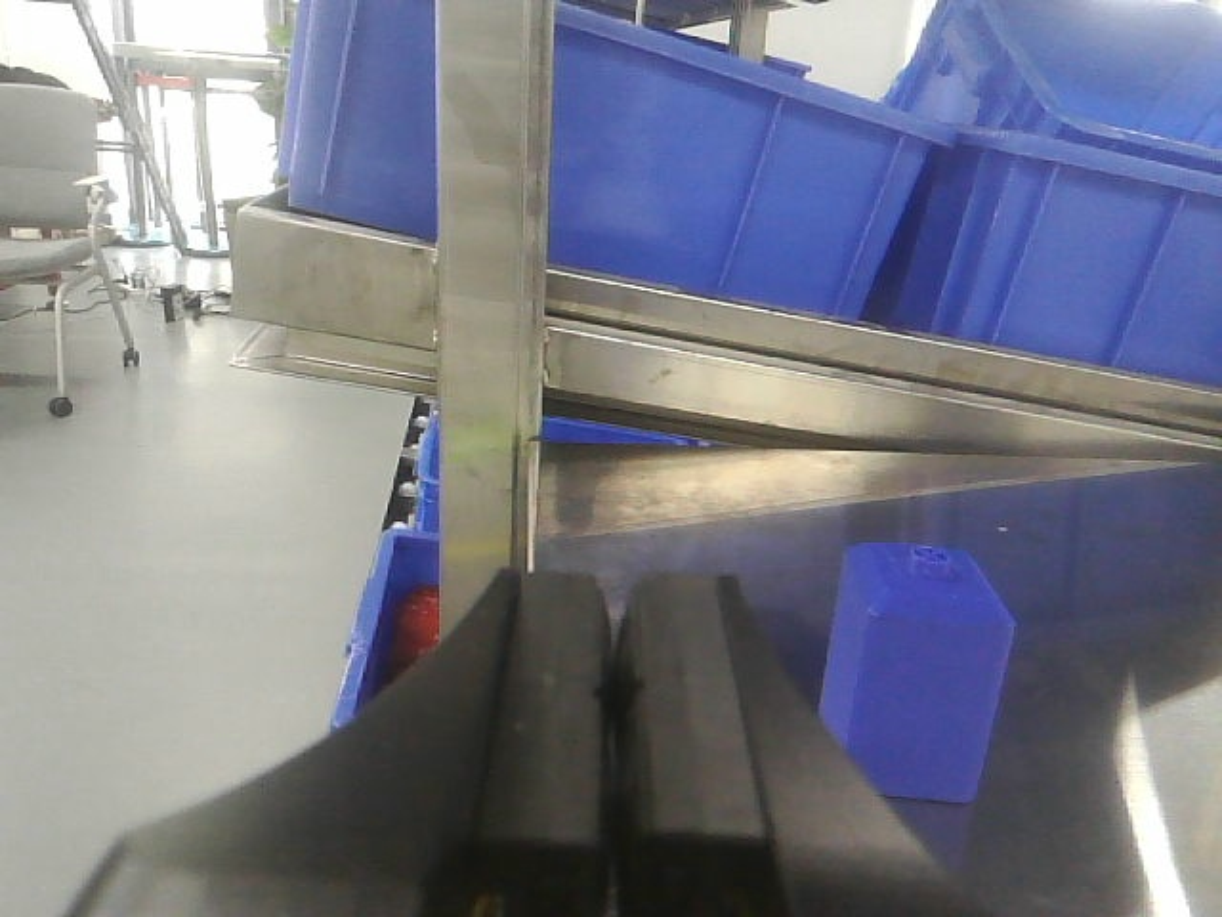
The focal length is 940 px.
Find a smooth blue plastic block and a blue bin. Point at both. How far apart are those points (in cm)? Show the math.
Smooth blue plastic block: pixel (923, 629), depth: about 29.4 cm
Blue bin: pixel (1051, 247), depth: about 67.6 cm
Gap across the image: about 29.5 cm
Depth gap = 67.6 - 29.4 = 38.2 cm
Straight-line distance = sqrt(gap across the image^2 + depth gap^2) = sqrt(29.5^2 + 38.2^2) = 48.3 cm
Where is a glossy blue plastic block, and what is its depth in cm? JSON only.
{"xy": [409, 554], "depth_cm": 118.9}
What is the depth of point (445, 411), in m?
0.581
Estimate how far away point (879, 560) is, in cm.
31.7
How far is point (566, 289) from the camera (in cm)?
62.5
